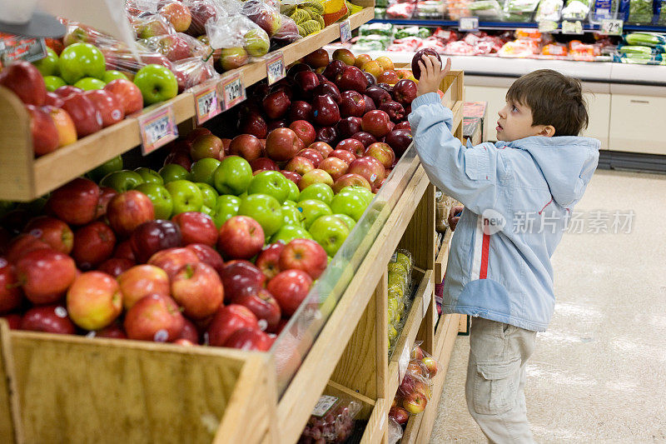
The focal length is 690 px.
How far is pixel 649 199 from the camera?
16.3 ft

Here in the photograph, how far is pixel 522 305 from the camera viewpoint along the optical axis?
216 centimetres

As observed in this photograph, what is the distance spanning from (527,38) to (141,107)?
522 cm

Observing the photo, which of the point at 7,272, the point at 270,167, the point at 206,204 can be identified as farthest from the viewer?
the point at 270,167

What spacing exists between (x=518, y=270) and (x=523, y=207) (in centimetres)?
21

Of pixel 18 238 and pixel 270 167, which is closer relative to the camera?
pixel 18 238

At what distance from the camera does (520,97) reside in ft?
7.09

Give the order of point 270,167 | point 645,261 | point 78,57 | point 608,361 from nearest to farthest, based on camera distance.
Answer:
point 78,57 → point 270,167 → point 608,361 → point 645,261

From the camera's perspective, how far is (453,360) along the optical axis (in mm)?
3273

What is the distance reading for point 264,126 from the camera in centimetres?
240

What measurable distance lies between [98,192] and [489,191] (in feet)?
3.81

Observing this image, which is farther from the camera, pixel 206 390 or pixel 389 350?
pixel 389 350

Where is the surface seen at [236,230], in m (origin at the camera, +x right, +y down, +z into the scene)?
(-0.21, 0.02, 1.46)

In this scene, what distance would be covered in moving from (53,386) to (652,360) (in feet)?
9.44

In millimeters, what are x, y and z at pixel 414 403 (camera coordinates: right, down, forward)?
(282, 630, 2391)

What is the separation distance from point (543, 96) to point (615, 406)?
1.45 metres

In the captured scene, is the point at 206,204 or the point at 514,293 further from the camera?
the point at 514,293

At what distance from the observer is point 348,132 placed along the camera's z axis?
2525 mm

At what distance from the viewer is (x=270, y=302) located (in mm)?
1296

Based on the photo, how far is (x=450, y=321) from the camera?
10.6ft

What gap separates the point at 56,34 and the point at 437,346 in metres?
2.07

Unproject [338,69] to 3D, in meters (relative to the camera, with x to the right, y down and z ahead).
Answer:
(0.02, -0.62, 2.82)

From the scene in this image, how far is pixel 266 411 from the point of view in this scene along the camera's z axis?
1003mm
